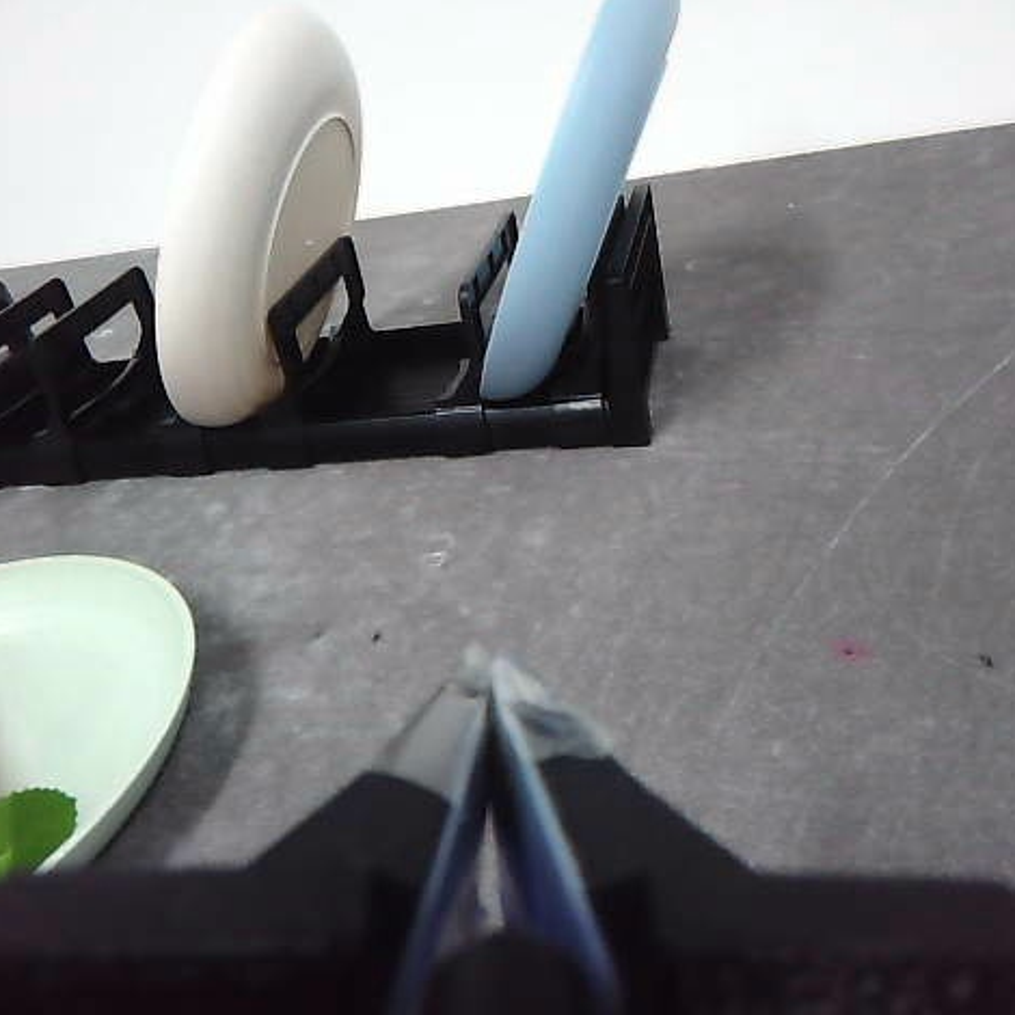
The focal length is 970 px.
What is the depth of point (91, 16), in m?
0.768
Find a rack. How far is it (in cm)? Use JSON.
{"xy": [35, 411], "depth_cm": 53.9}
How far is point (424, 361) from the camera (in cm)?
52.4
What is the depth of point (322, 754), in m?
0.308
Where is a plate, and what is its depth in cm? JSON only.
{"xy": [266, 178], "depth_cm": 38.9}
